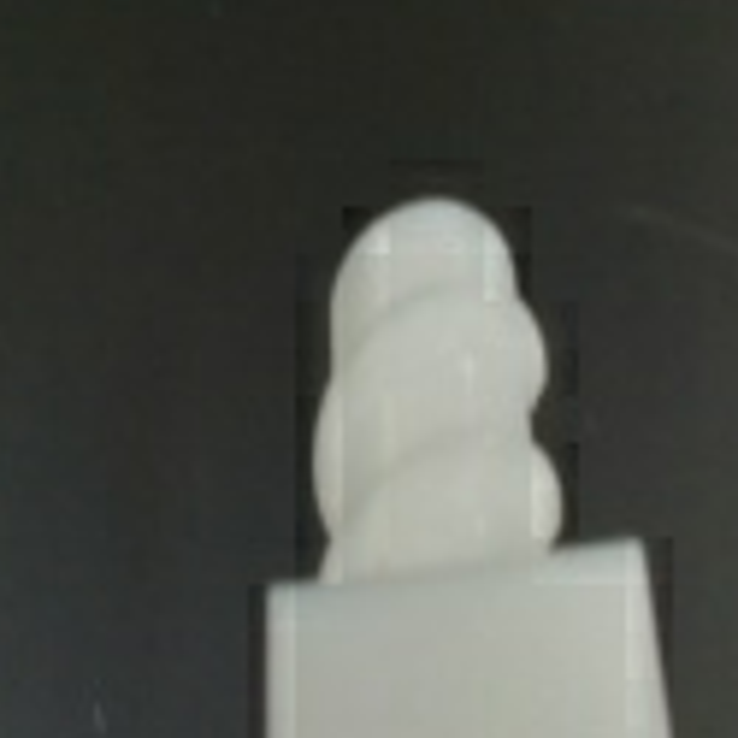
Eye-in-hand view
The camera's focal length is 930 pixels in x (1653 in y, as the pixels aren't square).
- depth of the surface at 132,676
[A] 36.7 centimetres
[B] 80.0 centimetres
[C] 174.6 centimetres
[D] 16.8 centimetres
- [D] 16.8 centimetres
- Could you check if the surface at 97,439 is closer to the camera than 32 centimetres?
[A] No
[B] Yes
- [B] Yes
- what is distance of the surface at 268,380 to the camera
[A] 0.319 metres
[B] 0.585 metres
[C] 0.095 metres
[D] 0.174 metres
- [D] 0.174 metres
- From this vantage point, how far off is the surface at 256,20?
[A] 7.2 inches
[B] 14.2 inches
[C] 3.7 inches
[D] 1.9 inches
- [A] 7.2 inches
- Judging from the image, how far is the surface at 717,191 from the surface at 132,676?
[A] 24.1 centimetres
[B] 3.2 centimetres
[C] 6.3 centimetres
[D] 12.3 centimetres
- [D] 12.3 centimetres
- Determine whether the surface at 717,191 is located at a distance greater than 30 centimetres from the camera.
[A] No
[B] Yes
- [A] No
